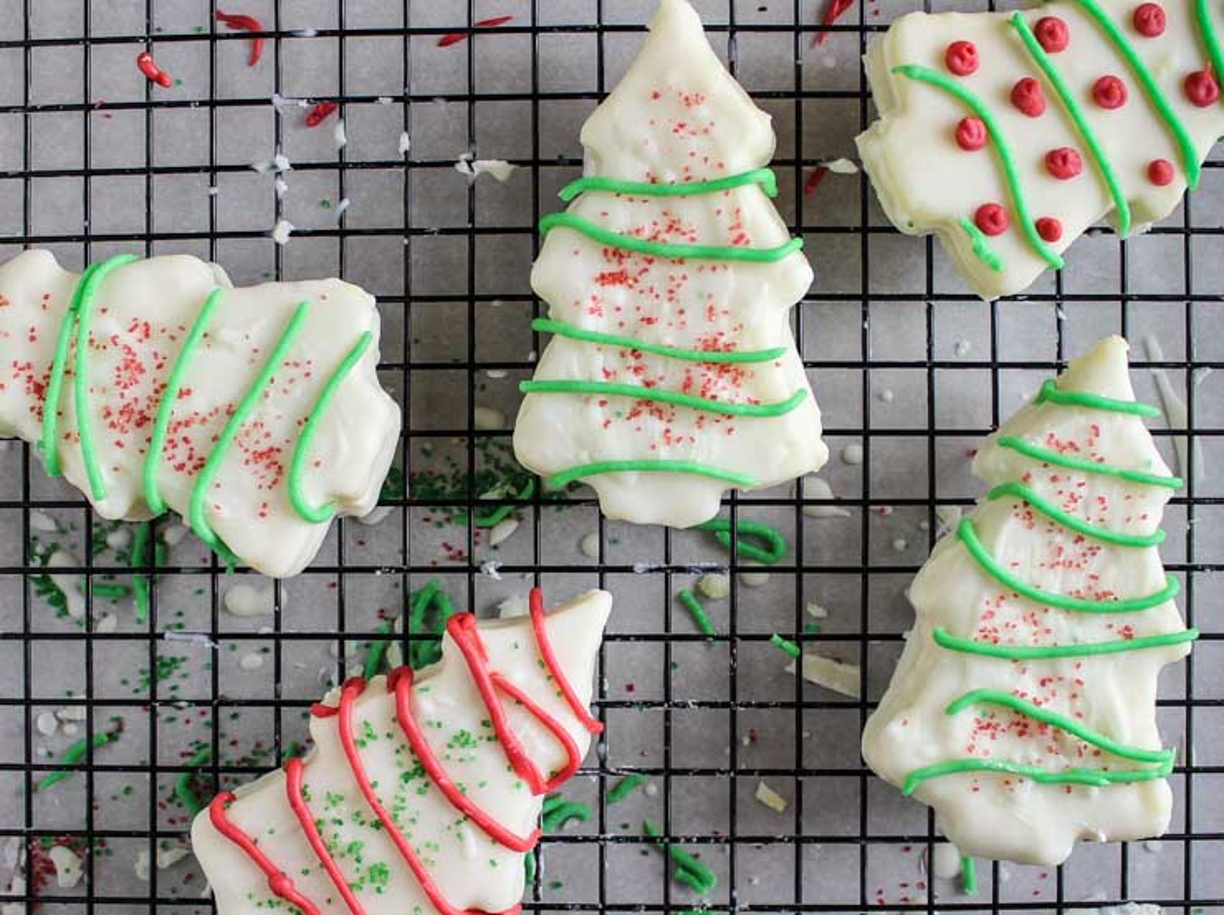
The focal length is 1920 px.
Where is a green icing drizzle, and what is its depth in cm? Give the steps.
Pixel: (664, 396)
Edges: (518, 386), (793, 409)
Size in the image = sqrt((793 - 518)^2 + (409 - 386)^2) = 276 px
Physical size: about 4.6 cm
Distance from the camera = focal length * physical size / size in the image = 1920 * 4.6 / 276 = 32.0 cm
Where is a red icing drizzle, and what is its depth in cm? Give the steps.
Pixel: (440, 773)
Edges: (387, 677), (516, 851)
Size in the image = sqrt((516 - 387)^2 + (851 - 677)^2) = 217 px
Physical size: about 3.6 cm
Distance from the camera = focal length * physical size / size in the image = 1920 * 3.6 / 217 = 31.9 cm
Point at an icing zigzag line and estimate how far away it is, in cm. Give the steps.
Pixel: (1037, 770)
Edges: (915, 770), (1170, 760)
Size in the image = sqrt((1170 - 915)^2 + (770 - 760)^2) = 255 px
Physical size: about 4.3 cm
Distance from the camera = focal length * physical size / size in the image = 1920 * 4.3 / 255 = 32.4 cm
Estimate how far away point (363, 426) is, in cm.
32.4
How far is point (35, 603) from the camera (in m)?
0.355
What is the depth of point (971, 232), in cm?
32.2
